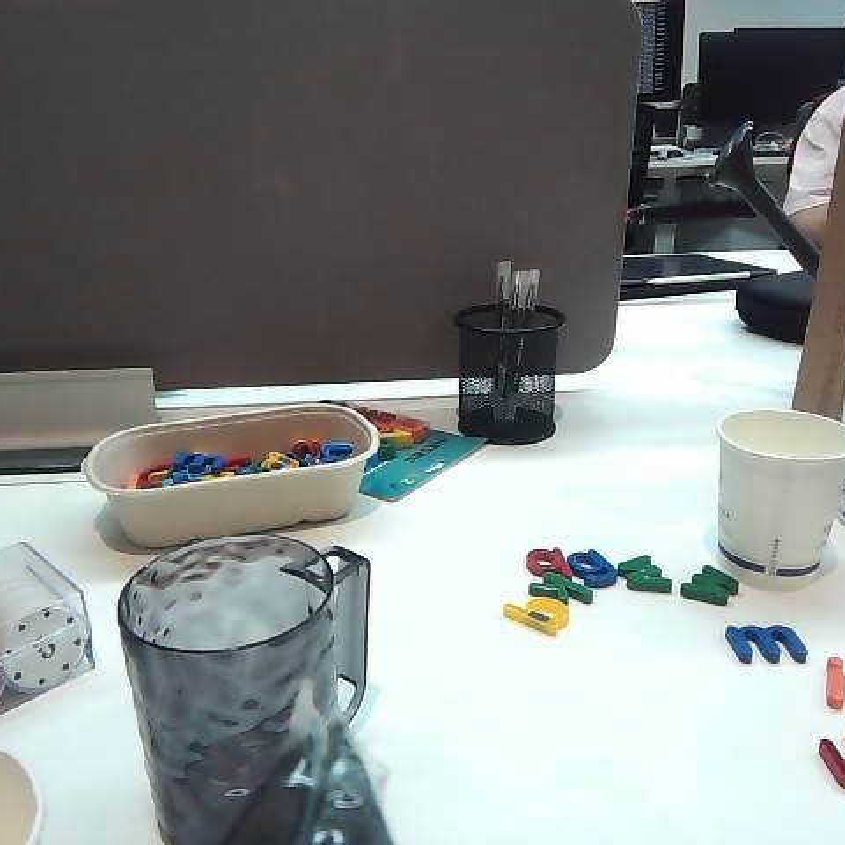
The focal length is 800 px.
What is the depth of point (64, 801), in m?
0.322
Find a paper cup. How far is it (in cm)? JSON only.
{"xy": [786, 495], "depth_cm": 42.1}
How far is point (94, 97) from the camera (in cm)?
63.9
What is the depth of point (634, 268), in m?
1.248
